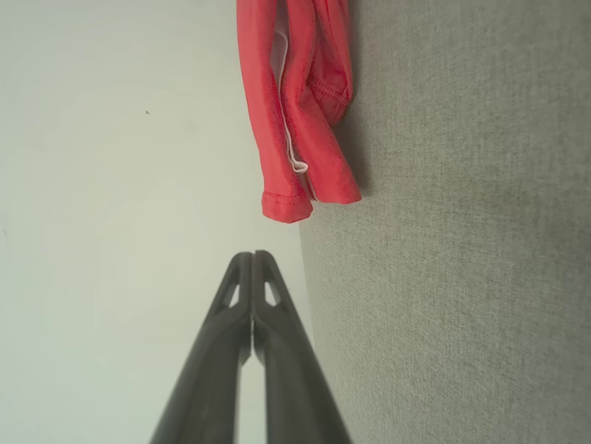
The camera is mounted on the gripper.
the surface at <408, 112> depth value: 6.6 inches
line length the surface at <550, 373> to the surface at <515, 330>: 0.6 inches
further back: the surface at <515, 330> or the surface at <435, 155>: The surface at <435, 155>
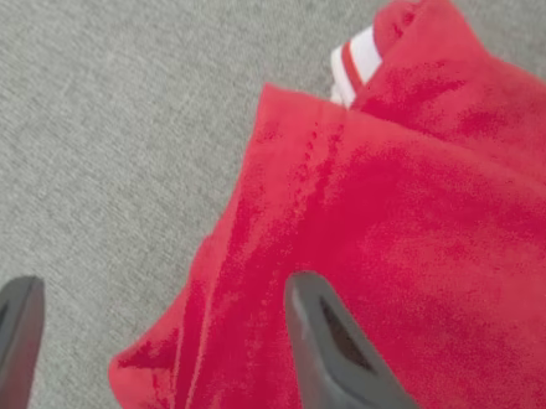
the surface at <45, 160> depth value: 7.5 inches
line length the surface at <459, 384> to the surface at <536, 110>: 2.5 inches
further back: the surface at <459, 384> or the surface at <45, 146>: The surface at <45, 146>
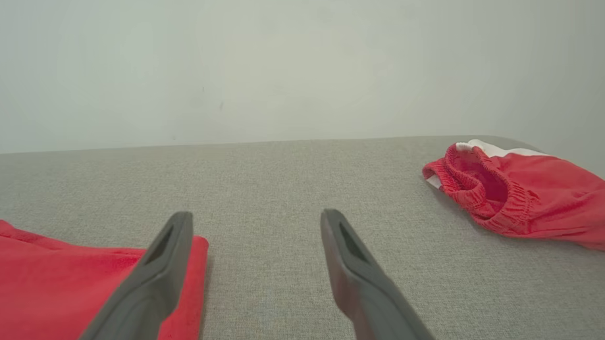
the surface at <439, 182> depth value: 13.3 inches
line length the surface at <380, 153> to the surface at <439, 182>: 3.4 inches
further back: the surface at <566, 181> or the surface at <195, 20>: The surface at <195, 20>
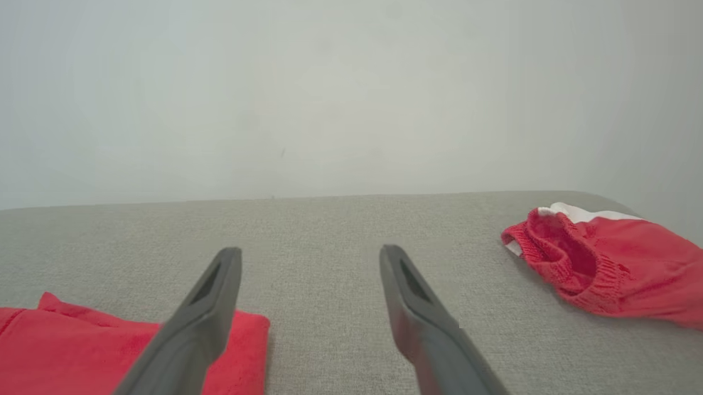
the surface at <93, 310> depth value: 9.3 inches
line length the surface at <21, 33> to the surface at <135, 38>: 6.3 inches
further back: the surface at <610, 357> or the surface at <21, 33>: The surface at <21, 33>
